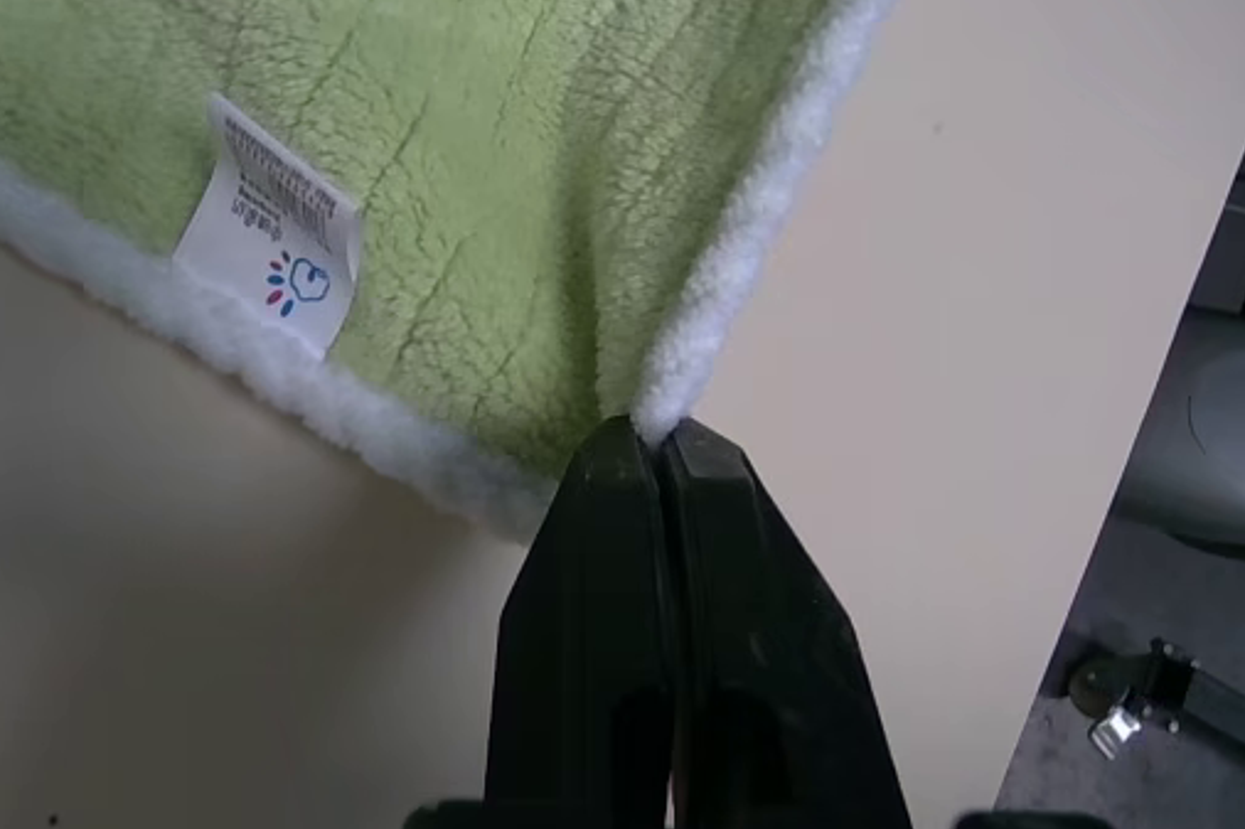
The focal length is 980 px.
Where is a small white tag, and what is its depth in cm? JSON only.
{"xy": [274, 237], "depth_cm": 13.3}
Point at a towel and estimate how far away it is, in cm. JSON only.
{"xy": [537, 6], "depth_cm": 14.7}
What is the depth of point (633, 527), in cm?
9.2
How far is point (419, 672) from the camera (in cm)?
16.3
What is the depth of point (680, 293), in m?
0.132
